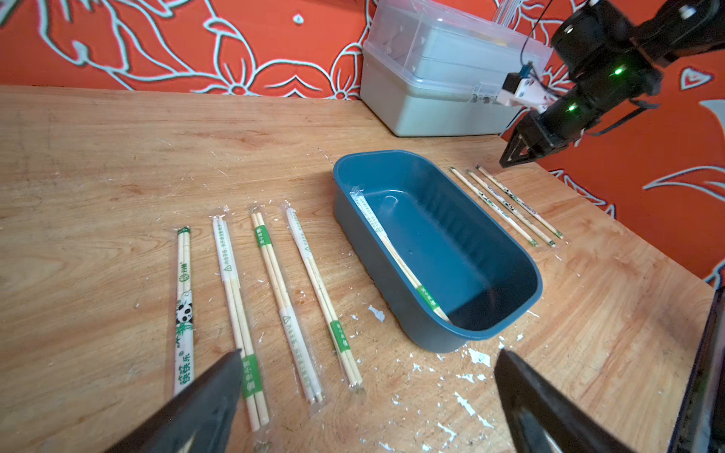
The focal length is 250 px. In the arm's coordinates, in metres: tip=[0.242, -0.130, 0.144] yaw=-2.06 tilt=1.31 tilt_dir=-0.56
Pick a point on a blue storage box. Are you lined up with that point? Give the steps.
Blue storage box: at (479, 274)
Spot straight below the gripper: (320, 436)
Offset right in the picture: about 0.179 m
Offset up in the picture: about 0.157 m
Picture right, in the arm's axes = (cos(yaw), sin(yaw)) = (cos(-2.06), sin(-2.06)) = (-0.470, -0.883)
Picture up, in the arm's axes = (-sin(yaw), cos(yaw)) = (0.883, -0.470)
Move = offset right * picture right + offset up * picture up = 0.179 * (-0.470, -0.883) + 0.157 * (0.883, -0.470) = (0.055, -0.232) m
New position = tip + move = (0.242, -0.130) + (0.055, -0.232) = (0.297, -0.362) m
Distance to move = sqrt(0.055^2 + (-0.232)^2) = 0.238 m
Lined up (within 0.02 m)? 0.238 >= 0.02, so no
